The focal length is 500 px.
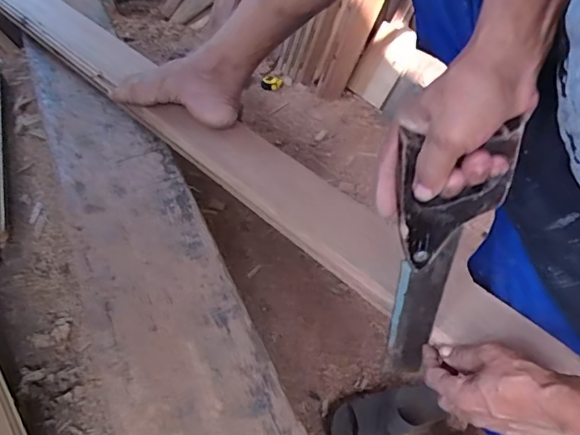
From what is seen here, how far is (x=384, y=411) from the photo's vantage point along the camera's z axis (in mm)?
1094

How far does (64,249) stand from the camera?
32.07 inches

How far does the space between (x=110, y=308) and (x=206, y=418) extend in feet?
0.597

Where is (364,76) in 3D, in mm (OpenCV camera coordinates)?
(285, -537, 1903)

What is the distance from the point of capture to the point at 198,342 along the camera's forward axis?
1.844ft

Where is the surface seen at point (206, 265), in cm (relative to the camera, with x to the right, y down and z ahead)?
(-10.6, 6.1, 63.3)

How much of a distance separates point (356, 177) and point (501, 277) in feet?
3.379

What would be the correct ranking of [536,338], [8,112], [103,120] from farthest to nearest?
[8,112]
[103,120]
[536,338]

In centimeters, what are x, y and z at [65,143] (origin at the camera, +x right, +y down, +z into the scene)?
(-35.8, -11.8, 80.0)

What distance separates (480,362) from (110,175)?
1.827 ft

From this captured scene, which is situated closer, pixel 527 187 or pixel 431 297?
pixel 527 187

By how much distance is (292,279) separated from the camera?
1349 mm

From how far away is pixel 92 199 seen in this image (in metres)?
0.713

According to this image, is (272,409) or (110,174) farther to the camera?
(110,174)

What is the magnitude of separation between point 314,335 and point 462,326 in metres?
0.723

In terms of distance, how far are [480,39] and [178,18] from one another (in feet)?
6.913

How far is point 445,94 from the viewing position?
0.337 m

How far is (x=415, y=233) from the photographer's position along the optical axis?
0.439 metres

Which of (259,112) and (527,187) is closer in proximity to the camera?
(527,187)

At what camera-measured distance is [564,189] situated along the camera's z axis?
17.03 inches

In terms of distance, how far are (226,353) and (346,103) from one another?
1.516 metres

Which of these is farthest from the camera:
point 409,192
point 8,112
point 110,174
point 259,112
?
point 259,112

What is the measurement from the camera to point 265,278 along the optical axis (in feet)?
4.433
